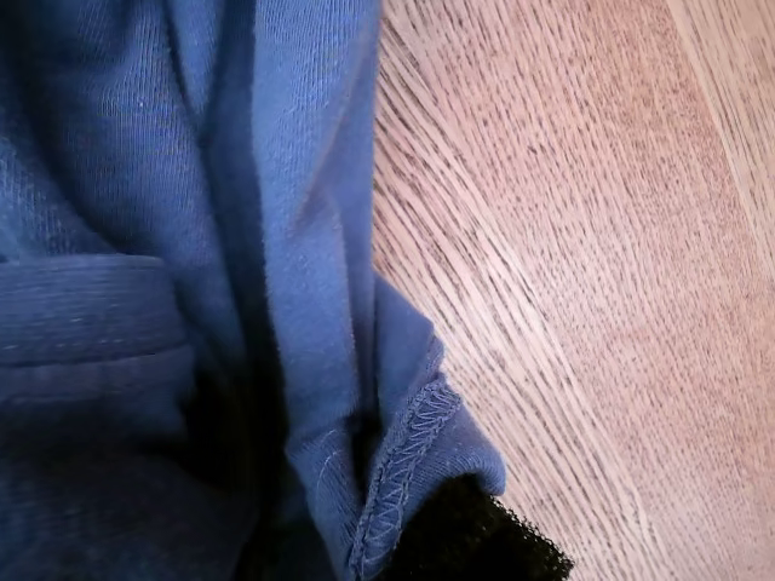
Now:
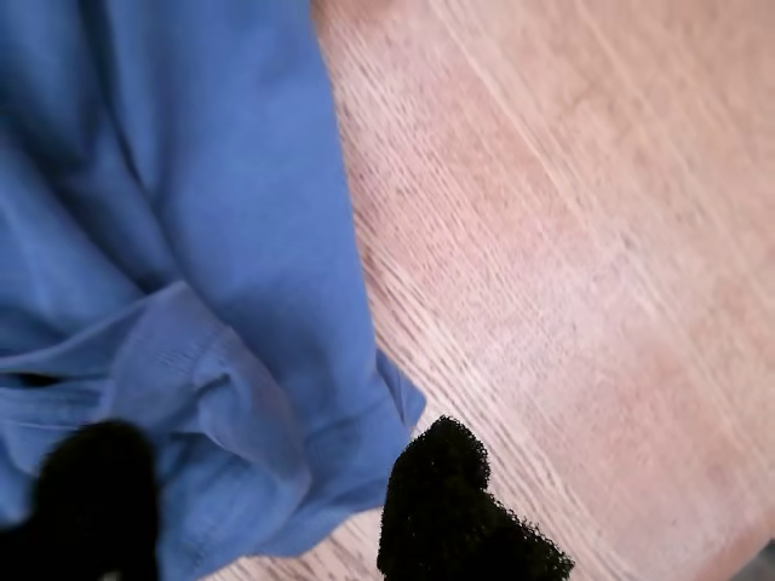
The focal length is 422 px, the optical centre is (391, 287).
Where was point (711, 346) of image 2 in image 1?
out of view
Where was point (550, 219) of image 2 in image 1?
[714, 214]
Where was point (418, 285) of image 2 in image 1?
[533, 275]
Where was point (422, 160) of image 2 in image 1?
[571, 110]
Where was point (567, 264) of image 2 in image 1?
[720, 274]
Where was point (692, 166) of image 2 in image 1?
out of view
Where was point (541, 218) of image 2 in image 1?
[704, 211]
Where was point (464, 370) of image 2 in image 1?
[567, 387]
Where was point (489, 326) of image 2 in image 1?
[610, 338]
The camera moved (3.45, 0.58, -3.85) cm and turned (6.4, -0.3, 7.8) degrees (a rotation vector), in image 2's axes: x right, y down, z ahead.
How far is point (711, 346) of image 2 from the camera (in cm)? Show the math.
In image 1: out of view, so can't triangulate
Depth by eye ≈ 18.8 cm
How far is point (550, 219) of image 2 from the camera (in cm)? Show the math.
In image 1: (714, 214)
Lens distortion: small
Without the rotation = (714, 214) rotated by (-6.4, 0.3, -7.8) degrees = (702, 219)
Disparity in x = 702 − 550 = 152 px
Pixels from centre = 702 − 391 = 311 px
Depth = (focal length × move right − pixels from centre × move ahead) ÷ disparity = (422 × 3.45 − 311 × (-3.85)) ÷ 152 = (1455.9 − (-1197.35)) ÷ 152 = 2653.25 ÷ 152 = 17.5 cm
